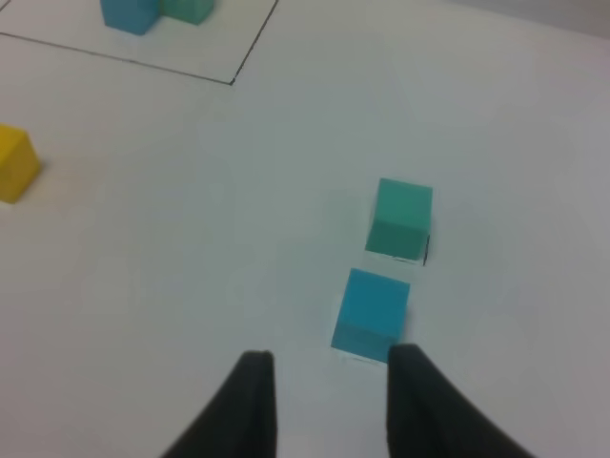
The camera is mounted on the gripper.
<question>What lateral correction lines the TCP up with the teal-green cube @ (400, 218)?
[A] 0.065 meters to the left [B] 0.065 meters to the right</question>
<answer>B</answer>
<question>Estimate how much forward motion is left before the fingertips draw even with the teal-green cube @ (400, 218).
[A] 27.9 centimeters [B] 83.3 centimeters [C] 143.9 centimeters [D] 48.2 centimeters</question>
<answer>A</answer>
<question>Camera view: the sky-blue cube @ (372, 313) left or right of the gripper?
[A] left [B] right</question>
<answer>B</answer>
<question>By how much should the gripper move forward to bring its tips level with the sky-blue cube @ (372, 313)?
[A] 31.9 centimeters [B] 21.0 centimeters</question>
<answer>B</answer>
